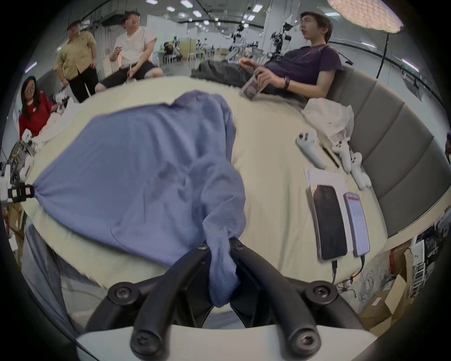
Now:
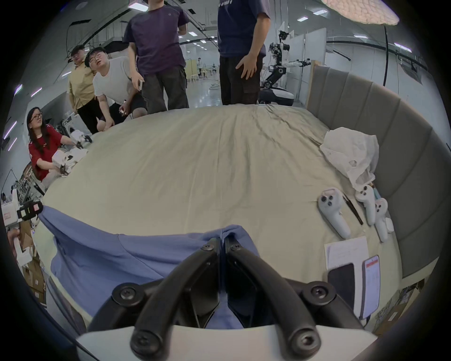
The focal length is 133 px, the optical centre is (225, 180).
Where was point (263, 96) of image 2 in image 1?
hidden
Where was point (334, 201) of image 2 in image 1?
[310, 136]
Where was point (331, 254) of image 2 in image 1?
[311, 175]
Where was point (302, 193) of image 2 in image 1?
[283, 132]
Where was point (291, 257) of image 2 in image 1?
[274, 167]
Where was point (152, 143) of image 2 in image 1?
[154, 94]
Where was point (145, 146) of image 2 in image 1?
[148, 96]
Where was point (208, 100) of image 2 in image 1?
hidden
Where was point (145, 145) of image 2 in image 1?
[147, 96]
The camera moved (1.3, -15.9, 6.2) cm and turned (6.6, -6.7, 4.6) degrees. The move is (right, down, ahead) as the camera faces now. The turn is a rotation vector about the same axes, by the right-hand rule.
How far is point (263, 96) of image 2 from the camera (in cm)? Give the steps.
Same point in image 1: hidden, so can't triangulate
Depth by eye ≈ 198.4 cm
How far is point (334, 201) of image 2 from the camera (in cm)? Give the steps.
Same point in image 1: (310, 136)
Lens distortion: too large to triangulate
Depth by eye ≈ 24.4 cm
